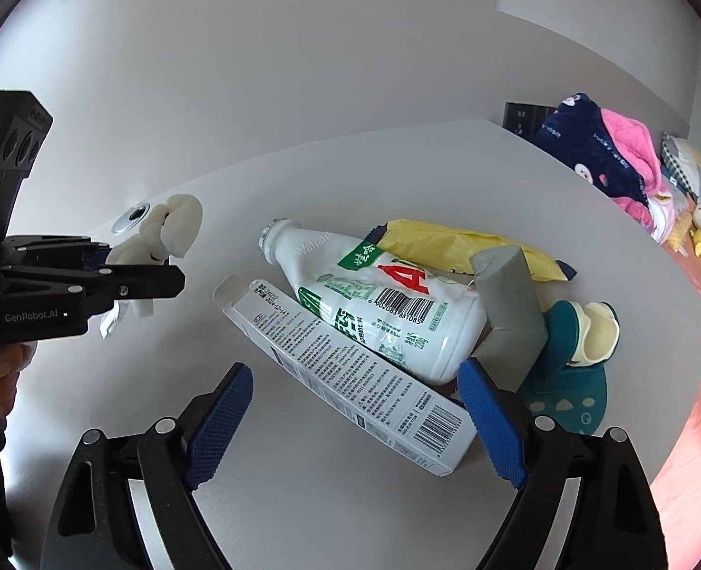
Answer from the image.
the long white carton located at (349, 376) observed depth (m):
0.125
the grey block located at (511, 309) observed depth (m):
0.111
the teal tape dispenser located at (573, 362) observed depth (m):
0.114
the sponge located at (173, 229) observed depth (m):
0.121
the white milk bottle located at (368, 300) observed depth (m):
0.140
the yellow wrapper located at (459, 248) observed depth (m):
0.181
